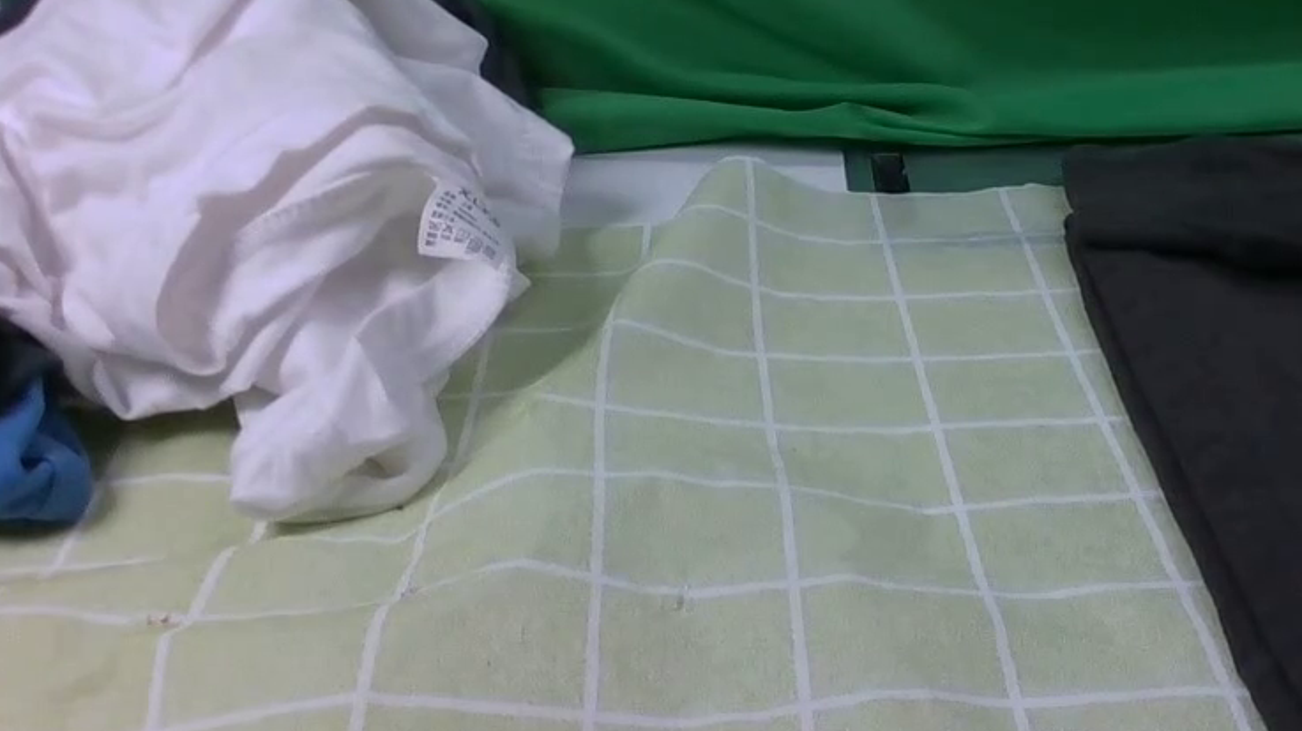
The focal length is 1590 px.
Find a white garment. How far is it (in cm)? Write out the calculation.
Position in the image: (170, 165)
Edges: (20, 25), (469, 345)
Size in the image = √((469 − 20)² + (345 − 25)²) = 551 px
True size ≈ 16.7 cm
Distance = focal length × true size / size in the image = 1590 × 16.7 / 551 = 48.2 cm
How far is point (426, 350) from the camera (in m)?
0.445
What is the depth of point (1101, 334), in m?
0.495
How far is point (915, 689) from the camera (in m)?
0.357
